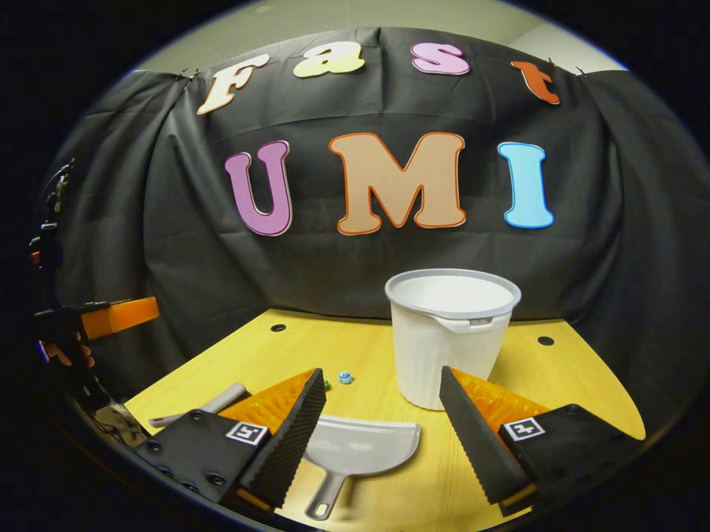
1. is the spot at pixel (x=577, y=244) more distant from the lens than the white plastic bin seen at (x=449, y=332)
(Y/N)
Y
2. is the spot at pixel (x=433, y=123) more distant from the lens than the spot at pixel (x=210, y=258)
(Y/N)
N
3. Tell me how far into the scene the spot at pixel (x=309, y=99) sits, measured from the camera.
~54.7 cm
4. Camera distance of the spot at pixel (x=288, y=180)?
~62.1 cm
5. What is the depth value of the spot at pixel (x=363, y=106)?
~53.2 cm
